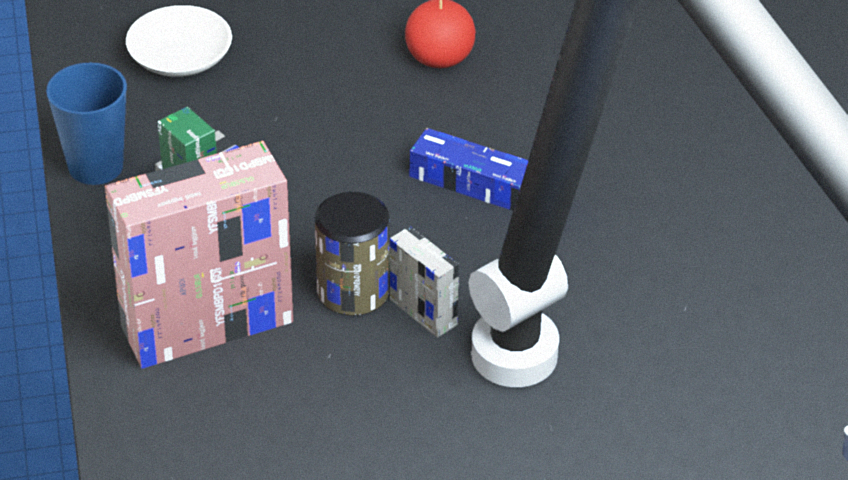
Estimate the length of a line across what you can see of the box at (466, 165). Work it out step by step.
Real size ≈ 5.5 cm
Edges: (458, 191), (473, 143)
Apparent size = √((473 − 458)² + (191 − 143)²) = 50 px
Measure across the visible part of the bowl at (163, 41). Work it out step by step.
Real size ≈ 11.7 cm
Edges: (126, 41), (230, 41)
Apparent size = 230 − 126 = 104 px
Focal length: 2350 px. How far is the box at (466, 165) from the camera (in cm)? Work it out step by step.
Depth = focal length × real size ÷ apparent size = 2350 × 5.5 ÷ 50 = 258.5 cm
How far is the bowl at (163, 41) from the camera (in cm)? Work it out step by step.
Depth = focal length × real size ÷ apparent size = 2350 × 11.7 ÷ 104 = 264.4 cm
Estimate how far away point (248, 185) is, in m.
2.231
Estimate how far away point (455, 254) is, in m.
2.444
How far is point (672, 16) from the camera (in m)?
2.735
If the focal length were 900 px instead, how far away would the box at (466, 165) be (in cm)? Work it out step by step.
Depth = focal length × real size ÷ apparent size = 900 × 5.5 ÷ 50 = 99.0 cm
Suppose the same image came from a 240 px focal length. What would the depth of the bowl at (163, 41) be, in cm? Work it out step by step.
Depth = focal length × real size ÷ apparent size = 240 × 11.7 ÷ 104 = 27.0 cm
